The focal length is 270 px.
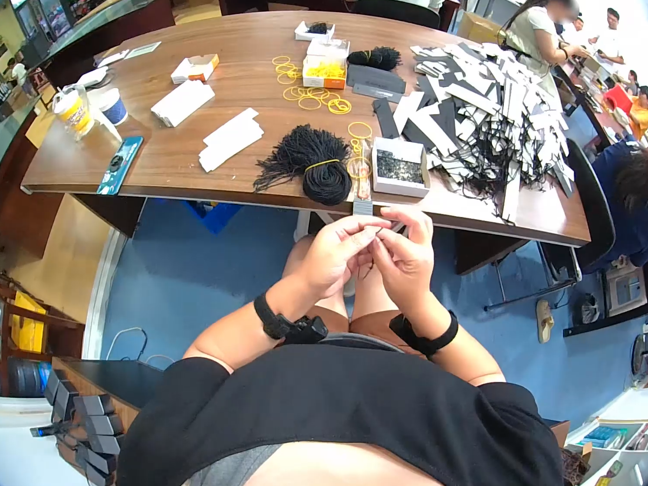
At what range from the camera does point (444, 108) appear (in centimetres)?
47.1

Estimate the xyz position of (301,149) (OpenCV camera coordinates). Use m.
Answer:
(-0.039, -0.161, 0.441)

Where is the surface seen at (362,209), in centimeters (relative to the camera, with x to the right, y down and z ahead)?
(6.2, -5.4, 43.0)

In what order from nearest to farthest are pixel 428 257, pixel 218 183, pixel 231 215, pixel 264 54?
1. pixel 428 257
2. pixel 218 183
3. pixel 264 54
4. pixel 231 215

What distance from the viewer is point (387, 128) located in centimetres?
49.7

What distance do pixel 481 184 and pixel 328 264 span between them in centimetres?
38.5

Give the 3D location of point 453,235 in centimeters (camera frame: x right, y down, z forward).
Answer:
(63.5, -3.2, 121.0)

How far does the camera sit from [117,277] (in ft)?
3.518

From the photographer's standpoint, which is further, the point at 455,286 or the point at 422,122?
the point at 455,286

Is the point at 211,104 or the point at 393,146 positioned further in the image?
the point at 211,104

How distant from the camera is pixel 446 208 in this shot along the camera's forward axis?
45.1cm

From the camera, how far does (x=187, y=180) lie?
447mm

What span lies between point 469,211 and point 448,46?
1.946 feet

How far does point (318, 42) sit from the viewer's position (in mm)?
587

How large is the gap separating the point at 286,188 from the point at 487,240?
1155mm

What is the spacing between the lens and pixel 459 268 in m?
1.206

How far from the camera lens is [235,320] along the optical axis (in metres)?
0.332

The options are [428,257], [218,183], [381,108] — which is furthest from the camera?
[381,108]

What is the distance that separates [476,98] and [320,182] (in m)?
0.387

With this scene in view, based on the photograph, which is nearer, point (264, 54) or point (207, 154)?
point (207, 154)

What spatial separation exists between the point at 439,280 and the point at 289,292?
1.080 m

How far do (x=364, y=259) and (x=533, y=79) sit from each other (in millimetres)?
894

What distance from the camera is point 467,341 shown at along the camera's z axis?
33.9 cm
